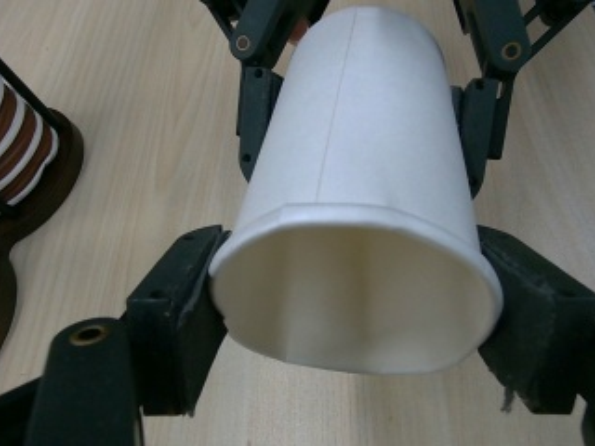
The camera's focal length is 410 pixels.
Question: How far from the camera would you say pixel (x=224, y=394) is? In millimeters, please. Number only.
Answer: 176

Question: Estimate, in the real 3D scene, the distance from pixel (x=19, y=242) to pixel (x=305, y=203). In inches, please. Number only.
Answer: 9.9

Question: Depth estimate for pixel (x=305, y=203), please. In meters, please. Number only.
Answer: 0.066

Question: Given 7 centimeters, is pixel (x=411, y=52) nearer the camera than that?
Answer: no

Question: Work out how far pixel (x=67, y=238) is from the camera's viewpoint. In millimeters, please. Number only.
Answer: 241

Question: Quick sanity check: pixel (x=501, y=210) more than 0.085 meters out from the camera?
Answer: yes

